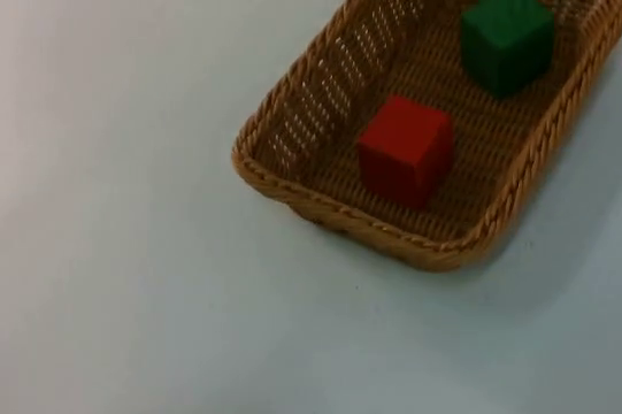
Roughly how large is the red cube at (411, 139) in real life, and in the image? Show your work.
Physical span ~ 7.2 cm
Opposite edges: (382, 198), (428, 105)
Span in the image = sqrt((428 - 382)**2 + (198 - 105)**2) = 104 px
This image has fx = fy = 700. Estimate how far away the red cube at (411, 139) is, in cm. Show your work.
Distance from the camera = focal length * physical span / span in the image = 700 * 7.2 / 104 = 48.5 cm
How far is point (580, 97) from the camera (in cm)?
46.9
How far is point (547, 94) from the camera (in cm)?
54.0
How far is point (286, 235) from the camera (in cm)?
51.8
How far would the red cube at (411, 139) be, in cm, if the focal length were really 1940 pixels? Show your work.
Distance from the camera = focal length * physical span / span in the image = 1940 * 7.2 / 104 = 134.3 cm
